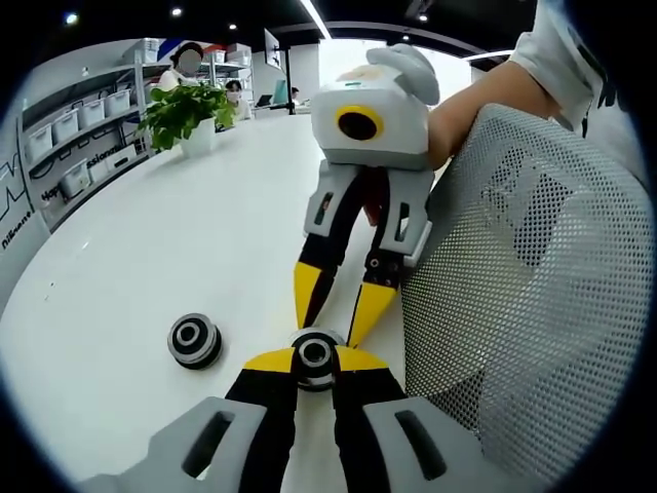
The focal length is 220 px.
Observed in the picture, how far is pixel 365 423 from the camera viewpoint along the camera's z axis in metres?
0.05

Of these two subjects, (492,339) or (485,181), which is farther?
(485,181)

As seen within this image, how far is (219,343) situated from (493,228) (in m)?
0.23

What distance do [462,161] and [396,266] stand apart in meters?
0.13

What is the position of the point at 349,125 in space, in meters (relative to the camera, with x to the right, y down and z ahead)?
(0.014, -0.067, 0.104)

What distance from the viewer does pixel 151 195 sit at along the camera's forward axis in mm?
387

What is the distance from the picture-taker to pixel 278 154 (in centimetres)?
51.6

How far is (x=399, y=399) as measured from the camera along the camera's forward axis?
0.06m

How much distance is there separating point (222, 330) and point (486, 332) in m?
0.20

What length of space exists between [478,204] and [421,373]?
0.15 meters

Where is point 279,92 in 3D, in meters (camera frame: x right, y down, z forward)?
(-0.395, -1.406, 1.554)

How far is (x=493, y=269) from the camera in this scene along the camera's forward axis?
125 mm

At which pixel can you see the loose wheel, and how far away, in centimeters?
[193,340], 12.0 centimeters

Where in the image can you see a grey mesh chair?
(524, 309)

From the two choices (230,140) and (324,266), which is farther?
(230,140)

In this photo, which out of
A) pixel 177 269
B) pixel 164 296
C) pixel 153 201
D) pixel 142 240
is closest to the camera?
pixel 164 296

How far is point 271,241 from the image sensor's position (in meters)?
0.23

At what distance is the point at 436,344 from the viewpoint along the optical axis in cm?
14.3

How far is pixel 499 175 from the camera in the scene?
0.423 ft
